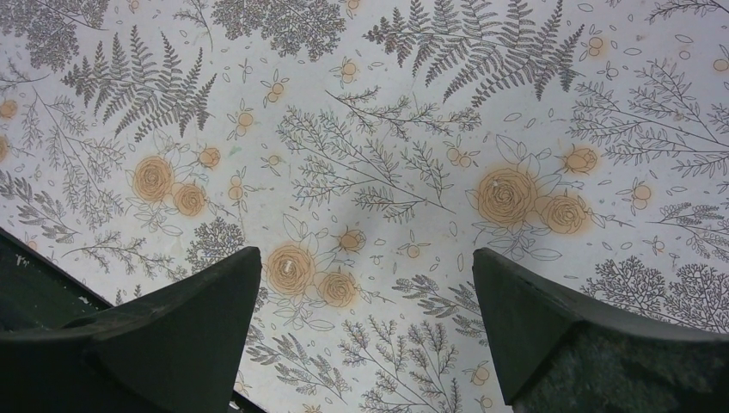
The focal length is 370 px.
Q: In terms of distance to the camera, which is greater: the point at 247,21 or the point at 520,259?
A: point at 247,21
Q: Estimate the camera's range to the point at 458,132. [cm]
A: 27.5
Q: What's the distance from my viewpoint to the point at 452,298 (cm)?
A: 27.1
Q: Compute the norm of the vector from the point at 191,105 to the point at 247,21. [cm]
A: 8.5
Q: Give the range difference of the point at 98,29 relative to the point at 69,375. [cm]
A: 28.2
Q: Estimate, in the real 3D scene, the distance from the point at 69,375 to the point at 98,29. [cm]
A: 39.6
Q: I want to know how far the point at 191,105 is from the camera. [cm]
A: 31.7
